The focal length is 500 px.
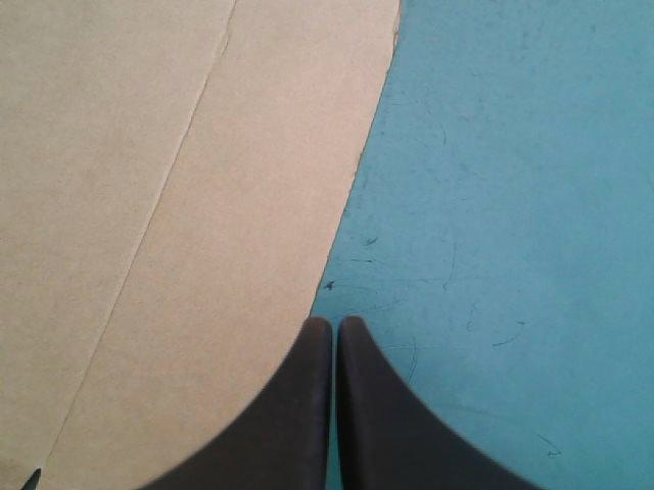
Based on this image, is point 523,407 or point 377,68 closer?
point 523,407

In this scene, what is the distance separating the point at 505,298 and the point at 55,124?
10.40 inches

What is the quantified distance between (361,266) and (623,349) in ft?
0.47

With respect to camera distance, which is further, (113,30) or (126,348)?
(113,30)

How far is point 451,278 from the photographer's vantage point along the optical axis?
10.74 inches

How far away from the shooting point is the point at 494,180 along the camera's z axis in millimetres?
284

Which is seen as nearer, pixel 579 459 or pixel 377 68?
pixel 579 459

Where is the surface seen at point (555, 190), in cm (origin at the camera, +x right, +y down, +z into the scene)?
(12.8, -1.7, 28.3)

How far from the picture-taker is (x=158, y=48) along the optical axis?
0.29 metres

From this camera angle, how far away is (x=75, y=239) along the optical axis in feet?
0.89

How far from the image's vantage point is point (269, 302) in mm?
268

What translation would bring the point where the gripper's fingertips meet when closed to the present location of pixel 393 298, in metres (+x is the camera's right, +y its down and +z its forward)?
(0.035, 0.009, 0.148)

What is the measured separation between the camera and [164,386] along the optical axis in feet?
0.85

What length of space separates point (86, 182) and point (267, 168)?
3.88 inches

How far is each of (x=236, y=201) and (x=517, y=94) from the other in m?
0.17

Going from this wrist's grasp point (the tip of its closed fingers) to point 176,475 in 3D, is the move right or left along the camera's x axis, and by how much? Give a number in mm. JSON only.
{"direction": "left", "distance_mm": 19}

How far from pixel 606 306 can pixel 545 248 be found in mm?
43

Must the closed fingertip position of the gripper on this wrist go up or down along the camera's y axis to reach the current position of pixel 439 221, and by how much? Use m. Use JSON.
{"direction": "up", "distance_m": 0.032}

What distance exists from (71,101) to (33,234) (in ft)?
0.25

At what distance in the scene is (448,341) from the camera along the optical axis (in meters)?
0.27

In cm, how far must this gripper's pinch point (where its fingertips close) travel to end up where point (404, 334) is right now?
15.2

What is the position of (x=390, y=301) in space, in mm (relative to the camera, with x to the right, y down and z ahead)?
(35, 43, 270)

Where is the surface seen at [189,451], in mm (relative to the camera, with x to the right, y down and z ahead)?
(-68, 114, 253)

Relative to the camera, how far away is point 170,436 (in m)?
0.25

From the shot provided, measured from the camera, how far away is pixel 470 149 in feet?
0.94
